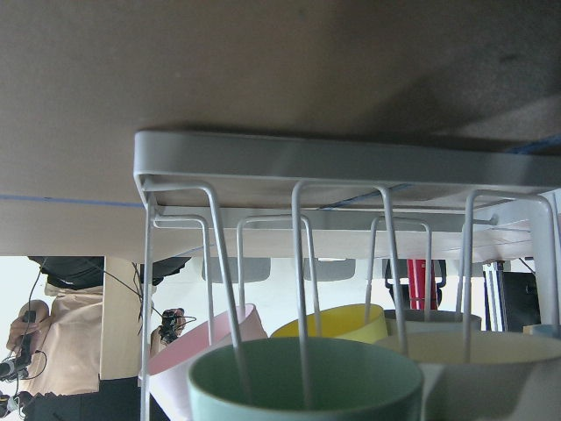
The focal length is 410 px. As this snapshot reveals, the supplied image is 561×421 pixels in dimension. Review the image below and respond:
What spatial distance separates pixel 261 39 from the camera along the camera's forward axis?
0.285ft

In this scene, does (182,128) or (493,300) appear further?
(493,300)

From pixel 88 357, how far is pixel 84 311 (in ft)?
0.547

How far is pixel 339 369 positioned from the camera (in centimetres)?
16.3

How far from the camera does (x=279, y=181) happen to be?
0.206m

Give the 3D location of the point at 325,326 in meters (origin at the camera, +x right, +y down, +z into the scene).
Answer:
(0.030, 0.076, 0.272)

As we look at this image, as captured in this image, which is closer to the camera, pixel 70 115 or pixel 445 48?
pixel 445 48

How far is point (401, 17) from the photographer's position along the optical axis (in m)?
0.081

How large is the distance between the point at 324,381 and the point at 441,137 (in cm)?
10.5

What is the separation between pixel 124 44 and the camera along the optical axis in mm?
87

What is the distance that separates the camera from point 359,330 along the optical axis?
0.759 feet

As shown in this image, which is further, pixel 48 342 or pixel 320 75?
pixel 48 342

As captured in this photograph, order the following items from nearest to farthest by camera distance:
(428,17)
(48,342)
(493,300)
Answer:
(428,17)
(493,300)
(48,342)

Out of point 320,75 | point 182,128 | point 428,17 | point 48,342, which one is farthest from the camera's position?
point 48,342

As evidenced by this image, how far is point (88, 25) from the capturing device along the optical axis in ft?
0.265

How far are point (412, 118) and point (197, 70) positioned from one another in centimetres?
7.0

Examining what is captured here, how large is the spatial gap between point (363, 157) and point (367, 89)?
0.042 metres

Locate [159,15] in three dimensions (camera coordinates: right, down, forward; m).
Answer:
(-0.023, -0.038, 0.078)

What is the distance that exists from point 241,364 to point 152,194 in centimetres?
9.6

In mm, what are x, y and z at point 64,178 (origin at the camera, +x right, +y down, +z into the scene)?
(-100, -16, 189)

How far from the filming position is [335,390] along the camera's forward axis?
16.2 centimetres

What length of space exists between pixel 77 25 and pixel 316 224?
21.2 centimetres

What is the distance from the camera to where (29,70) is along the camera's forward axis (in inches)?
3.79
